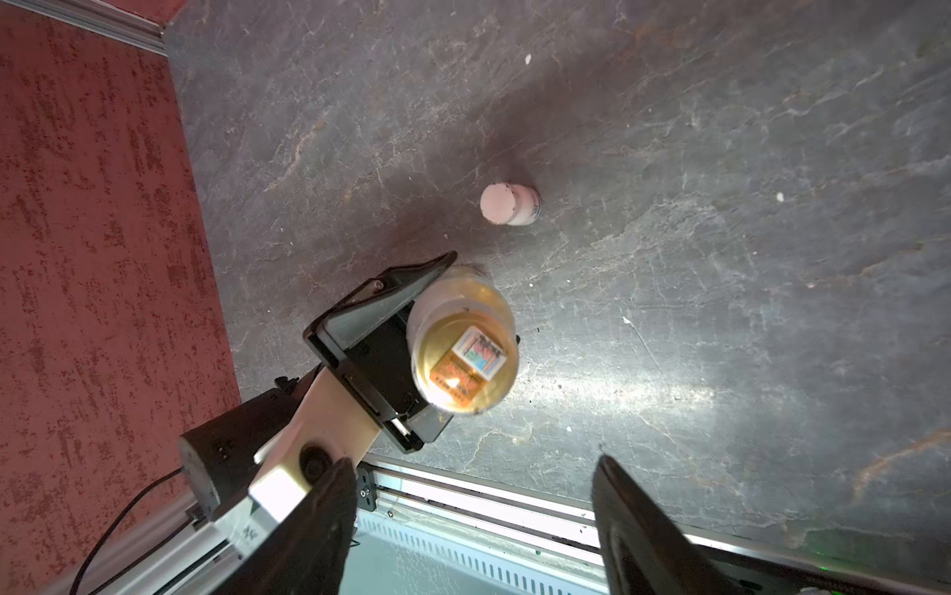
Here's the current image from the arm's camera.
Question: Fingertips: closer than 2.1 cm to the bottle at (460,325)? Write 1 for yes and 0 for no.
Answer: 0

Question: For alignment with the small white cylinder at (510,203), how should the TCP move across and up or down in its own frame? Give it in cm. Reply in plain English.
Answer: To center the small white cylinder at (510,203) on the tool axis, the gripper moves 3.6 cm to the right and 2.4 cm up.

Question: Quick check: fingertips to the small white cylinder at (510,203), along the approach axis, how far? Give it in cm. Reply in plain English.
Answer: The fingertips would draw level with the small white cylinder at (510,203) after a forward move of 20.8 cm.

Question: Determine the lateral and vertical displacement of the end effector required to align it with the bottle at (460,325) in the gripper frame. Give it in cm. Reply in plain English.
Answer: Aligning the claw with the bottle at (460,325) in gripper coordinates takes 0.2 cm to the left and 2.3 cm up.

